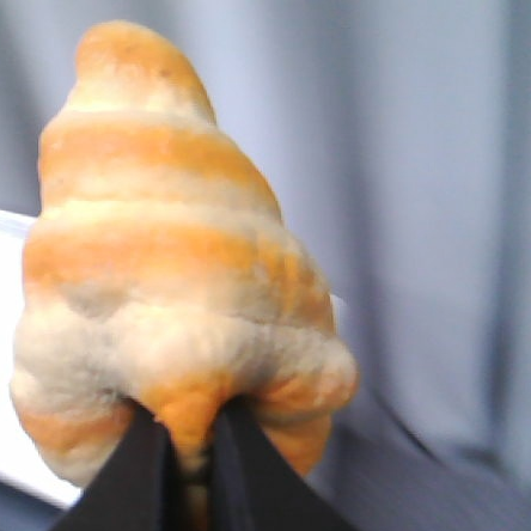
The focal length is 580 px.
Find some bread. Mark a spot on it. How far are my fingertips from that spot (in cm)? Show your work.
Where the fingertips would meet: pixel (195, 433), depth ≈ 11.7 cm
Bread: pixel (165, 264), depth ≈ 9.8 cm
Forward = object depth - fingertip depth = 9.8 - 11.7 = -1.9 cm
Right of the fingertips ≈ -0.5 cm
Down from the fingertips ≈ -3.3 cm
Total distance = √(forward² + right² + down²) = √((-1.9)² + (-0.5)² + (-3.3)²) = 3.8 cm
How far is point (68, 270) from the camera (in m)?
0.101
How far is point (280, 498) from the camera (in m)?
0.075
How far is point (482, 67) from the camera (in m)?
0.378
